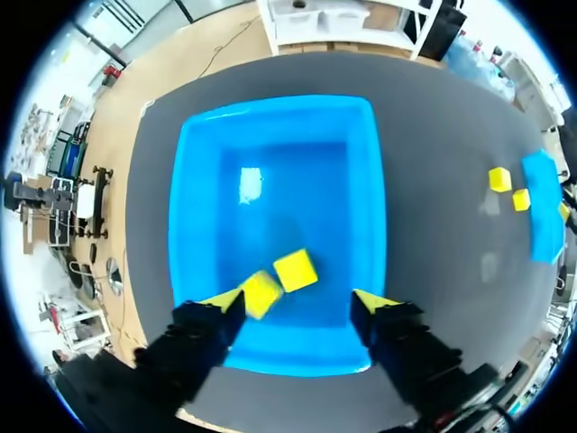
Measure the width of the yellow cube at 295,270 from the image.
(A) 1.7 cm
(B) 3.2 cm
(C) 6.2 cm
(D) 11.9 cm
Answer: (B) 3.2 cm
